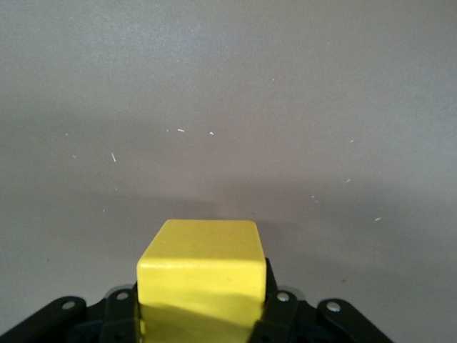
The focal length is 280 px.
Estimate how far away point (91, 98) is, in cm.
19.4
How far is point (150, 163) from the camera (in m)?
0.20
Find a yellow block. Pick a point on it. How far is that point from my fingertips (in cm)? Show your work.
Where the fingertips would meet: pixel (212, 273), depth ≈ 16.4 cm
Yellow block: pixel (202, 268), depth ≈ 10.8 cm
Forward = object depth - fingertip depth = 10.8 - 16.4 = -5.6 cm
Right of the fingertips ≈ 0.0 cm
Down from the fingertips ≈ -2.2 cm
Straight-line distance = √(forward² + right² + down²) = √((-5.6)² + 0.0² + (-2.2)²) = 6.0 cm
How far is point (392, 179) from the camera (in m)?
0.19
